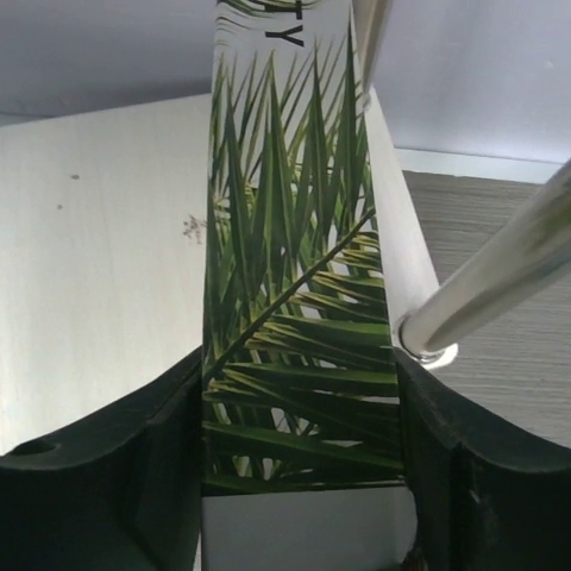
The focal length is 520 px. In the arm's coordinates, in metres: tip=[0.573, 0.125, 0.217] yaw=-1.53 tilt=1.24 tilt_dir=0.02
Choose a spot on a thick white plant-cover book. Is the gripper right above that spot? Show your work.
Thick white plant-cover book: pixel (299, 299)
Where the gripper would land: (298, 354)
Error right in the picture ≈ -0.002 m
Error up in the picture ≈ 0.002 m
Picture right, in the arm's axes = (cos(yaw), sin(yaw)) = (cos(-1.53), sin(-1.53)) = (0.041, -0.999)
Picture up, in the arm's axes = (-sin(yaw), cos(yaw)) = (0.999, 0.041)
Move = error right * picture right + error up * picture up = -0.002 * (0.041, -0.999) + 0.002 * (0.999, 0.041) = (0.002, 0.002) m
Goal = tip + move = (0.573, 0.125) + (0.002, 0.002) = (0.575, 0.127) m
Distance to move = sqrt(0.002^2 + 0.002^2) = 0.003 m
Lined up (within 0.02 m)? 0.003 < 0.02, so yes
